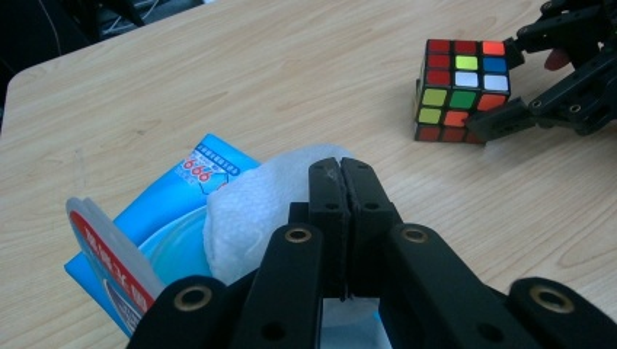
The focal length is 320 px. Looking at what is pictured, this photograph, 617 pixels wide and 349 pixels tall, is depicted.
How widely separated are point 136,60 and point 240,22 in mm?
136

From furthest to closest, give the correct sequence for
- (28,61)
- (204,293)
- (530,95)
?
(28,61)
(530,95)
(204,293)

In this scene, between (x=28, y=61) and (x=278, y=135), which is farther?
(x=28, y=61)

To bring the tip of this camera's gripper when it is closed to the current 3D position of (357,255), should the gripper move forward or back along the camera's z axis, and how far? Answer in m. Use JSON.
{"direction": "back", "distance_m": 0.034}

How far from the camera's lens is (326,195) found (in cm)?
8.7

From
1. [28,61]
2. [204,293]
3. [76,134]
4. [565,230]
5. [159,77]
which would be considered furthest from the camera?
[28,61]

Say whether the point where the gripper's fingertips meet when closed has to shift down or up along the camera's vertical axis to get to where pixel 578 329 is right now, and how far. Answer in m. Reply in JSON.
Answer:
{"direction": "down", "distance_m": 0.016}

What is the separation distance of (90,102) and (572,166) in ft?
1.502

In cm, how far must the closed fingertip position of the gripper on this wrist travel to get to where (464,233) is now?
14.3

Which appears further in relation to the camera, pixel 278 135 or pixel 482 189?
pixel 278 135

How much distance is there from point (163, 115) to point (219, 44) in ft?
0.392

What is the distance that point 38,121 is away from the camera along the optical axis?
340mm

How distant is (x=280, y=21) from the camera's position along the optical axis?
38.8 cm

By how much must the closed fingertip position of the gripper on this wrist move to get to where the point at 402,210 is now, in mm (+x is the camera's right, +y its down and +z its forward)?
(59, 18, 116)

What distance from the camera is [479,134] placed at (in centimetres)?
23.0

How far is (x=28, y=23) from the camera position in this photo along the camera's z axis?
3.578ft

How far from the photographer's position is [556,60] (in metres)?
0.232

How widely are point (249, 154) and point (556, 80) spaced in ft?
0.920

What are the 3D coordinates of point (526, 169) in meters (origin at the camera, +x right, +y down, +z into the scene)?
(0.163, -0.004, 0.235)

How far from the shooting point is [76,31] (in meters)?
1.236

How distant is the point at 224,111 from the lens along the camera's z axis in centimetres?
31.2

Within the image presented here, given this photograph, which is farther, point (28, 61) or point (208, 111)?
point (28, 61)

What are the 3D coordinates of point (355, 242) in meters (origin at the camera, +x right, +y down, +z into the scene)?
(0.012, 0.017, 0.079)

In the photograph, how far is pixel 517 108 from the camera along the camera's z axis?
203 mm

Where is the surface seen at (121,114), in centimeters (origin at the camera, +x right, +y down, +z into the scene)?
(-19.7, -6.4, 33.0)

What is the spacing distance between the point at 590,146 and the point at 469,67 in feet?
0.381
